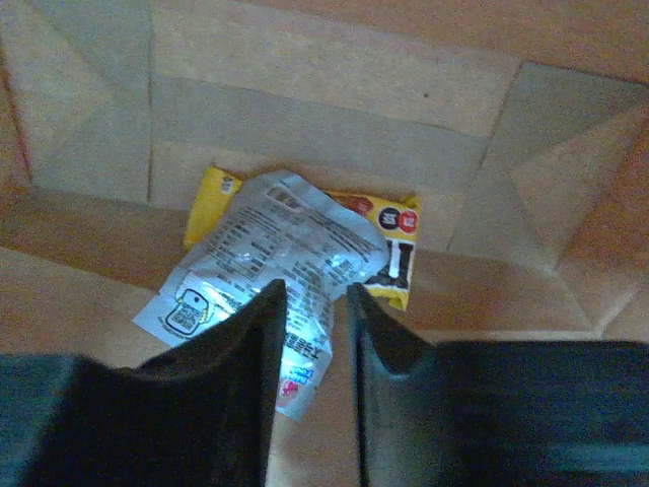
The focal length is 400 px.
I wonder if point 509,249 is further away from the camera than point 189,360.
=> Yes.
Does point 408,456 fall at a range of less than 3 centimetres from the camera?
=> No.
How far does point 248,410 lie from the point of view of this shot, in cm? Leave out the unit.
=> 9.2
